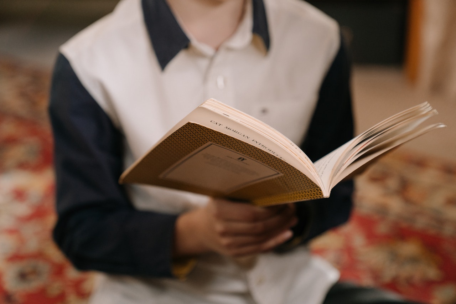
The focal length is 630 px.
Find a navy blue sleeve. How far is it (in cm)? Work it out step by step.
Position in the image: (98, 189)
Endpoints: (56, 61), (131, 273)
Size in the image = √((131 - 56)² + (273 - 61)²) = 225 px
Real size ≈ 19.9 cm
Depth = focal length · real size / size in the image = 630 · 19.9 / 225 = 55.7 cm
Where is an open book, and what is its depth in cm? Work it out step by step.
Position in the image: (260, 156)
Endpoints: (122, 174), (443, 126)
Size in the image = √((443 - 122)² + (174 - 126)²) = 325 px
Real size ≈ 22.1 cm
Depth = focal length · real size / size in the image = 630 · 22.1 / 325 = 42.8 cm
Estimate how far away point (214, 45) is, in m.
0.57
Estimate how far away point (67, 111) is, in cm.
53.6
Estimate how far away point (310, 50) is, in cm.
59.3
